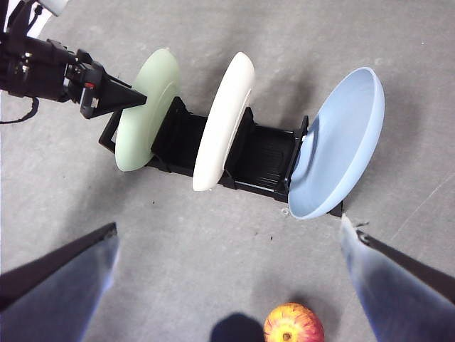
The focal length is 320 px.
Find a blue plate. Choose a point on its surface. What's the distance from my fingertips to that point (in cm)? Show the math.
Where the fingertips would meet: at (232, 231), depth: about 13.4 cm
Blue plate: at (340, 142), depth: about 41.4 cm
Ahead = object depth - fingertip depth = 41.4 - 13.4 = 28.0 cm
Right of the fingertips: about 13.8 cm
Down from the fingertips: about -6.2 cm
Straight-line distance = sqrt(ahead^2 + right^2 + down^2) = sqrt(28.0^2 + 13.8^2 + (-6.2)^2) = 31.8 cm
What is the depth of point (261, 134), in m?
0.536
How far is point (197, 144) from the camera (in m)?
0.573
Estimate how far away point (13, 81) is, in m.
0.335
